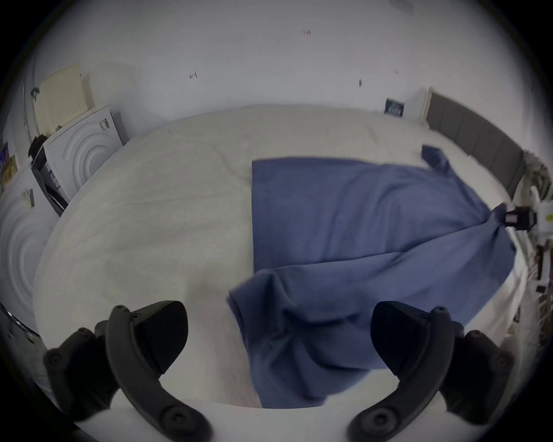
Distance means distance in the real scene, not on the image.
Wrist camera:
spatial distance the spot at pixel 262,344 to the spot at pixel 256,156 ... 11.6 inches
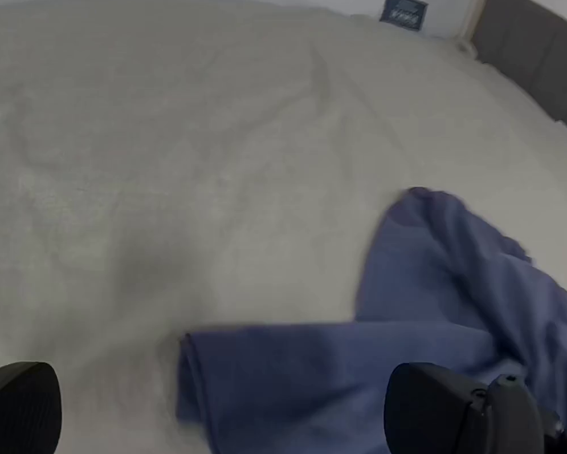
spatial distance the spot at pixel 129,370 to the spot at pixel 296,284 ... 4.2 inches
